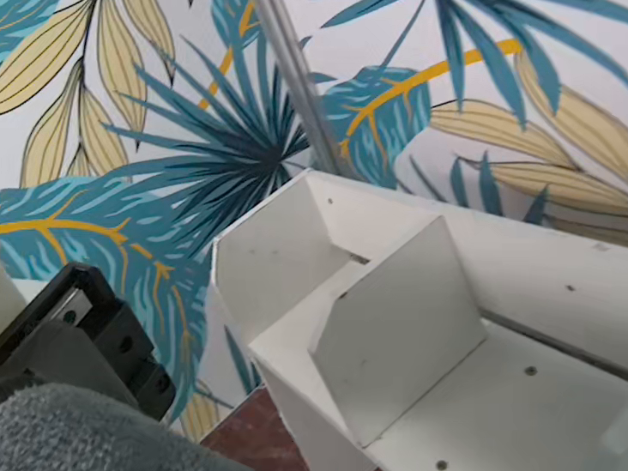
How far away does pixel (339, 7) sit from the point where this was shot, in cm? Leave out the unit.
80.0
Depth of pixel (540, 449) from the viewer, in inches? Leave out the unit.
16.2
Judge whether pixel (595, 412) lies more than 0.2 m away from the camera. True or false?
True
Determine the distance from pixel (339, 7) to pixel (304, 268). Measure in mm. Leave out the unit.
377
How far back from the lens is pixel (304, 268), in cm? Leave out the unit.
62.4
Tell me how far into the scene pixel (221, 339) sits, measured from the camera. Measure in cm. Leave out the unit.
95.4
